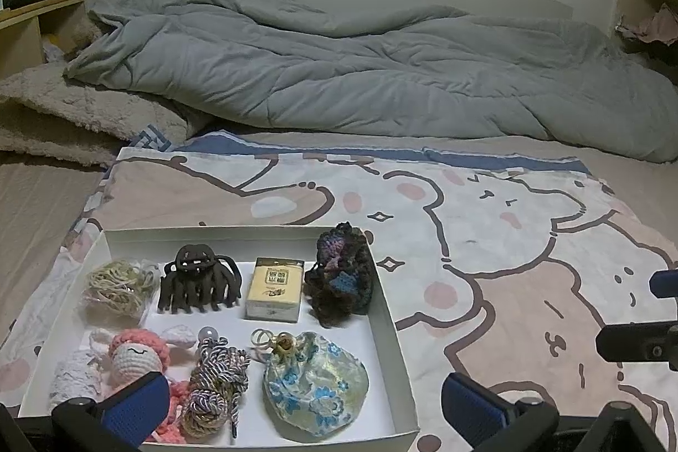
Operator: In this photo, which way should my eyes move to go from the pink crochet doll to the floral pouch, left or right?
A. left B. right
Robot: B
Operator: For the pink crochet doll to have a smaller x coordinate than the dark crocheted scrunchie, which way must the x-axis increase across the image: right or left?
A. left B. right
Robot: B
